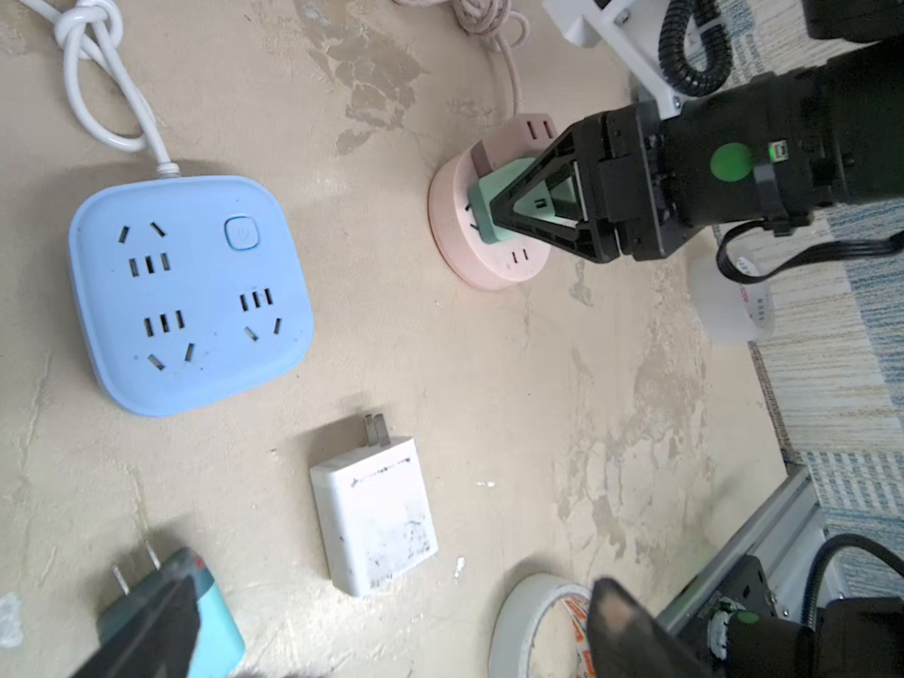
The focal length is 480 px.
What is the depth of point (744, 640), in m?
0.369
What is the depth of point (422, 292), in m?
0.330
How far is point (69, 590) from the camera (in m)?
0.194
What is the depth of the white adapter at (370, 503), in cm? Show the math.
Real span ≈ 5.6 cm
Opposite edges: (319, 516), (425, 491)
Span in pixels = √((425 - 319)² + (516 - 491)²) = 109 px
Distance from the camera = focal length × real span / span in pixels = 480 × 5.6 / 109 = 24.7 cm
